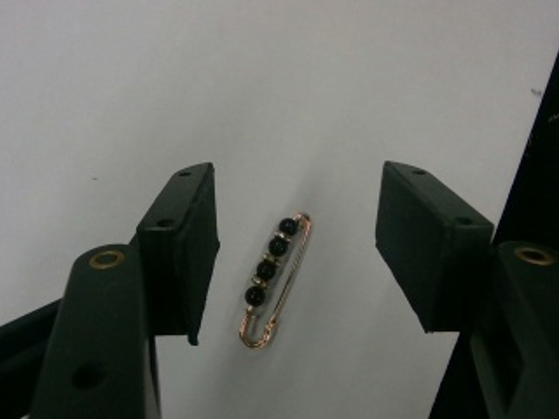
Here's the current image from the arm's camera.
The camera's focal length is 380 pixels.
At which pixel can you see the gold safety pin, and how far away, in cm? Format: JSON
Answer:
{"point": [276, 280], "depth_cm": 15.0}
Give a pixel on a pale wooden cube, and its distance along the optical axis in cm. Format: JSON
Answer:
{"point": null, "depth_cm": null}
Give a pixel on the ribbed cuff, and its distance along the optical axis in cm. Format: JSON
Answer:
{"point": null, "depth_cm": null}
